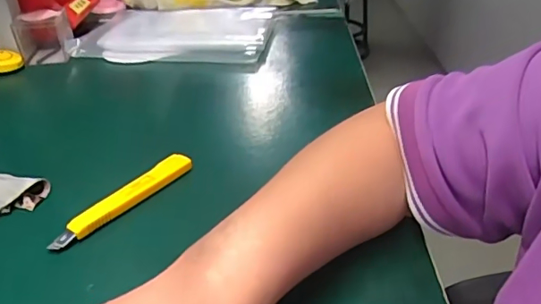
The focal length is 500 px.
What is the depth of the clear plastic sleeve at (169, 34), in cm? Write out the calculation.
Opposite edges: (67, 41), (267, 40)
Real span across the line of sight ≈ 28.2 cm
Apparent span = √((267 - 67)² + (41 - 40)²) = 200 px
Distance from the camera = focal length × real span / apparent span = 500 × 28.2 / 200 = 70.5 cm
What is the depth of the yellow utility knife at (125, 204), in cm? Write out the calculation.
Opposite edges: (46, 249), (189, 157)
Real span across the line of sight ≈ 13.2 cm
Apparent span = √((189 - 46)² + (249 - 157)²) = 170 px
Distance from the camera = focal length × real span / apparent span = 500 × 13.2 / 170 = 38.8 cm
